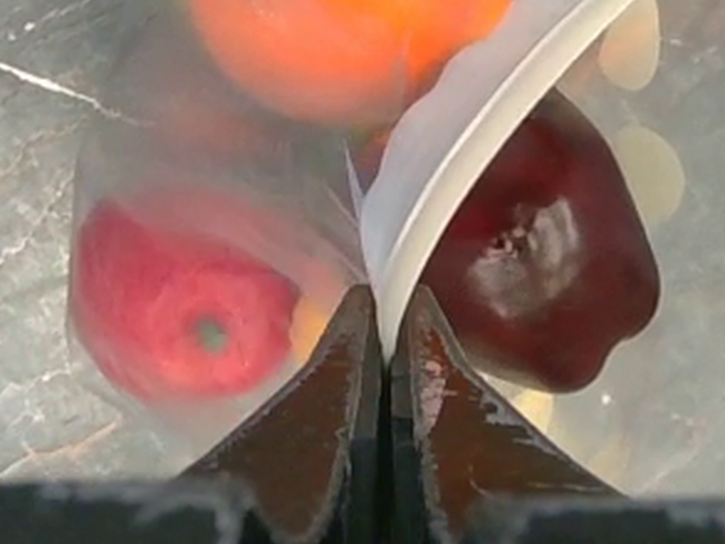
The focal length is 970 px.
more remote of the point at (124, 297) and the point at (402, 347)	point at (124, 297)
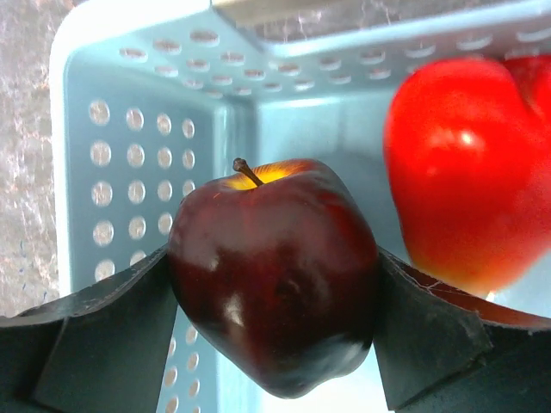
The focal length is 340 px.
more remote of the point at (324, 326) and the point at (241, 186)	point at (241, 186)
